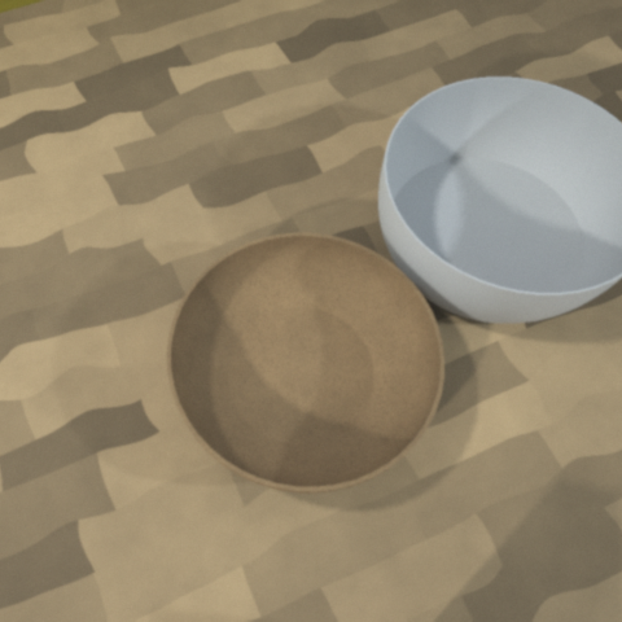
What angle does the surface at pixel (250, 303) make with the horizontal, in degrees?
~30°

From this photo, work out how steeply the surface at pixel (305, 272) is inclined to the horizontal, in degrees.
~42°

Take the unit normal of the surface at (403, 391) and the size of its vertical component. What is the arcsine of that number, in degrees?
~53°

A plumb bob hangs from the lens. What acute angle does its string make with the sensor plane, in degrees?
~64°

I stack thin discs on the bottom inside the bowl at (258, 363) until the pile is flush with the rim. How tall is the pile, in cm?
~4.4 centimetres

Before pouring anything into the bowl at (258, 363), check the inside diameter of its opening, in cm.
~17.3 centimetres

